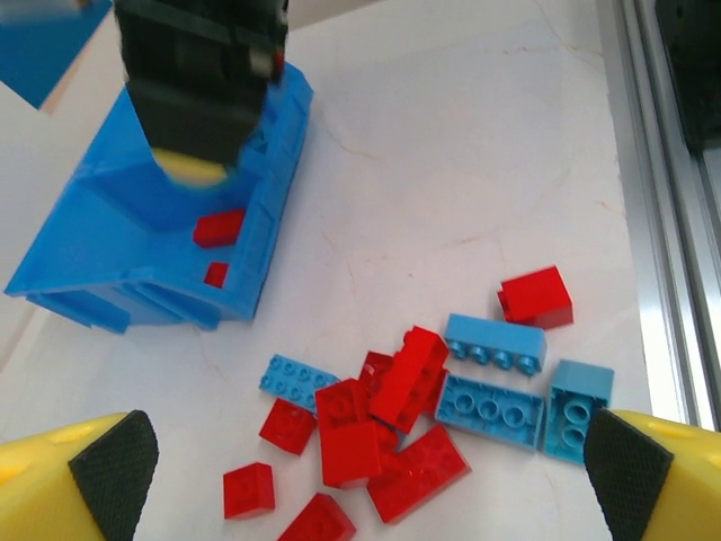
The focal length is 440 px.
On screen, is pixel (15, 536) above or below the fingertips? In the image, pixel (15, 536) is below the fingertips.
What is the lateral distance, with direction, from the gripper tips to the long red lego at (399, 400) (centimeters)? Roughly 2 cm right for the long red lego at (399, 400).
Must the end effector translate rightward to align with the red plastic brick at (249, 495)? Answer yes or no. no
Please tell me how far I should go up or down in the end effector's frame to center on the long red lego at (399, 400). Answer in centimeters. The up/down offset of the long red lego at (399, 400) from the tool axis, in gripper coordinates, is 12 cm down.
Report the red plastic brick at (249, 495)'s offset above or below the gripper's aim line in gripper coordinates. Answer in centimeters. In the gripper's frame, the vertical correction needed to align with the red plastic brick at (249, 495) is 21 cm down.
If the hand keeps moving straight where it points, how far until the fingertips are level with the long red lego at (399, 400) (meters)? That'd be 0.14 m.
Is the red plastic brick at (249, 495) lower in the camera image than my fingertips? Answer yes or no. Yes.
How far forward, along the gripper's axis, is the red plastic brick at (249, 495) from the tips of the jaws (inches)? 6 in or so.
